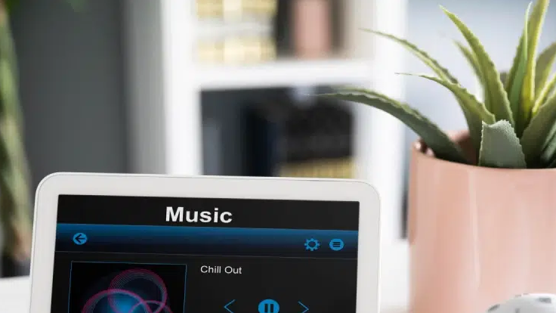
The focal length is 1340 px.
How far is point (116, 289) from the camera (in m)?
0.78
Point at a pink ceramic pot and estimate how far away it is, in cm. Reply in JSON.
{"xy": [502, 237], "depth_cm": 81.5}
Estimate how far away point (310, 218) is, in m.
0.78
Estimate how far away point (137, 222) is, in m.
0.79
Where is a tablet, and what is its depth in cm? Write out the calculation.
Position in the image: (205, 294)
Opposite edges: (32, 294), (377, 297)
Size in pixels = √((377 − 32)² + (297 − 294)²) = 345 px
True size ≈ 20.0 cm
Depth = focal length × true size / size in pixels = 1340 × 20.0 / 345 = 77.7 cm
